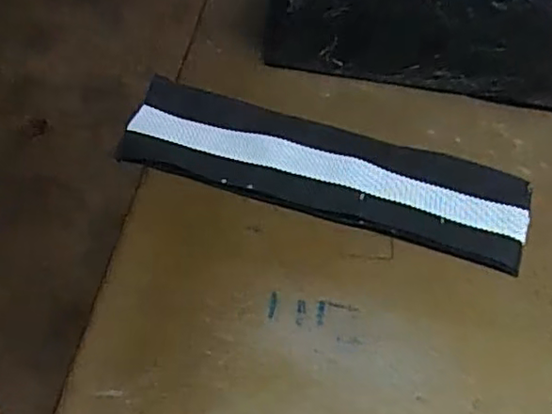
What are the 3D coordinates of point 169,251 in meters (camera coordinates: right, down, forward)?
(-0.068, 0.029, 0.386)

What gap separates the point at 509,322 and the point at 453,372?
5.1 cm

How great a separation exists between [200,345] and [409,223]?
15.8 centimetres

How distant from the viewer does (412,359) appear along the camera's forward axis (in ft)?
1.151

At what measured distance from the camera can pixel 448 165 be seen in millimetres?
426

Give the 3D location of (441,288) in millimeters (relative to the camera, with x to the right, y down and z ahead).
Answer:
(105, 51, 379)

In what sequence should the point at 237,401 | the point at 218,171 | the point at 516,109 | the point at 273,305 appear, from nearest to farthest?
the point at 237,401, the point at 273,305, the point at 218,171, the point at 516,109

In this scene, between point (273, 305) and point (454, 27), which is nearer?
point (273, 305)

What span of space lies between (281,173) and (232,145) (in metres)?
0.044

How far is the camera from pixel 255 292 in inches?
14.74

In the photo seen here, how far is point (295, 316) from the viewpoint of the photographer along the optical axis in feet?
1.189

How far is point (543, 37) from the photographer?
427mm

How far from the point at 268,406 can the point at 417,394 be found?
0.084m

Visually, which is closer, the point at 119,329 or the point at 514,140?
the point at 119,329

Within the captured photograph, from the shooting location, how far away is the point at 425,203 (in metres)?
0.408

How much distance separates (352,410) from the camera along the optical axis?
32.9 centimetres

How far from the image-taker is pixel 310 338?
35.6 centimetres

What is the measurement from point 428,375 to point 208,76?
32.3cm

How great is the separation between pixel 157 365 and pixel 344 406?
0.108m

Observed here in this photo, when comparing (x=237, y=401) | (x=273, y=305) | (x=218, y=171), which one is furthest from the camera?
(x=218, y=171)

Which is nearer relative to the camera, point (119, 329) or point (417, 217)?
point (119, 329)

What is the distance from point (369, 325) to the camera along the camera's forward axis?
362 millimetres

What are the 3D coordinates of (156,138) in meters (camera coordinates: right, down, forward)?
(-0.087, -0.050, 0.441)
